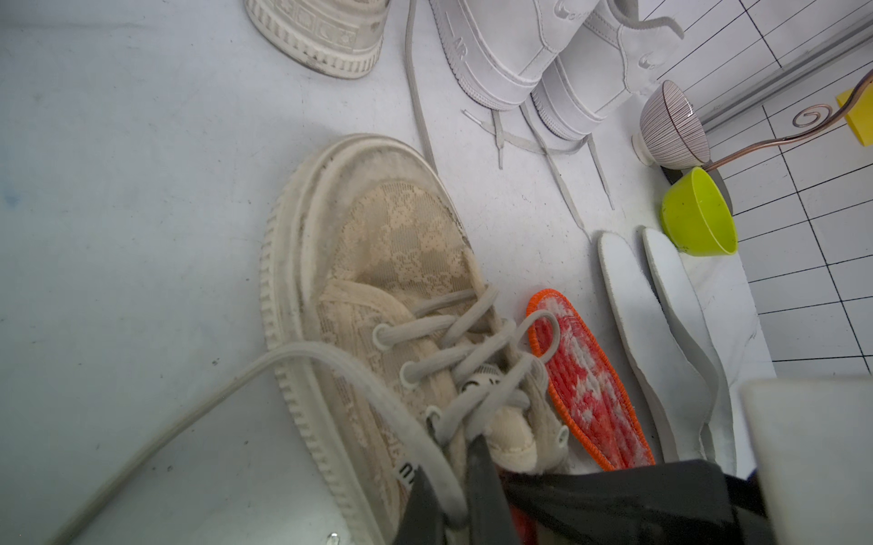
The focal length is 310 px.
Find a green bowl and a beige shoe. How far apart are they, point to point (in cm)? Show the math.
Green bowl: pixel (698, 225), depth ≈ 35.9 cm
Beige shoe: pixel (407, 280), depth ≈ 13.8 cm
Difference across the image ≈ 31.7 cm
Depth difference = 35.9 - 13.8 = 22.1 cm
Total distance = √(difference across the image² + depth difference²) = √(31.7² + 22.1²) = 38.6 cm
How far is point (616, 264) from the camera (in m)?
0.297
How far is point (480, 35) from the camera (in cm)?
23.2
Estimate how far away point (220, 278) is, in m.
0.132
